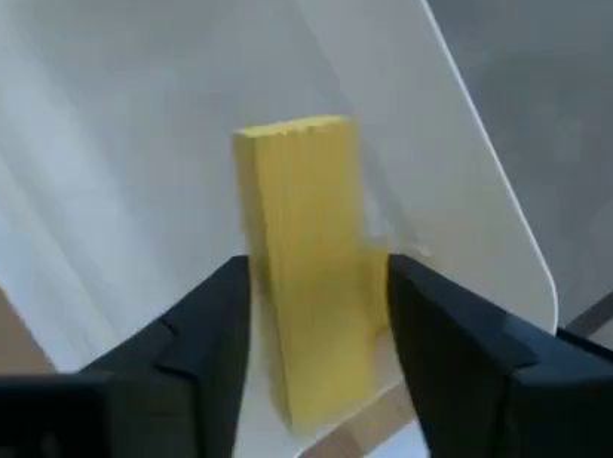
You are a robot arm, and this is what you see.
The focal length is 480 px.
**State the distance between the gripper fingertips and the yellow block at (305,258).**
Approximately 0.9 cm.

